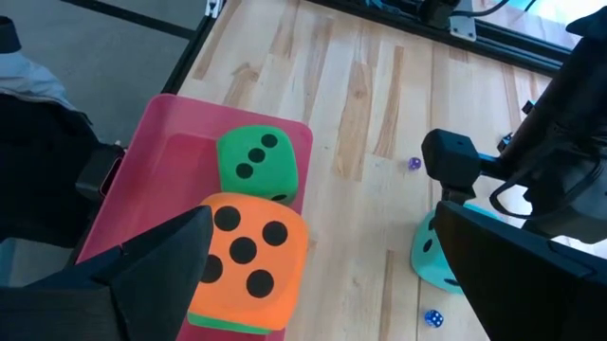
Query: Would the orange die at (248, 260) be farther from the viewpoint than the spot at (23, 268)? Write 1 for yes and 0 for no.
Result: 0
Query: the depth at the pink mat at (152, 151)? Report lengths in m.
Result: 0.363
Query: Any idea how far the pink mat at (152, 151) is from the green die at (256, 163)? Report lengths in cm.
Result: 14.2
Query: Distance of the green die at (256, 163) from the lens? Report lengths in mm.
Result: 310
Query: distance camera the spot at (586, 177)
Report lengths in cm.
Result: 22.5
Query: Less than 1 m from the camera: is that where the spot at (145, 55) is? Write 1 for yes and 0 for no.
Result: 0
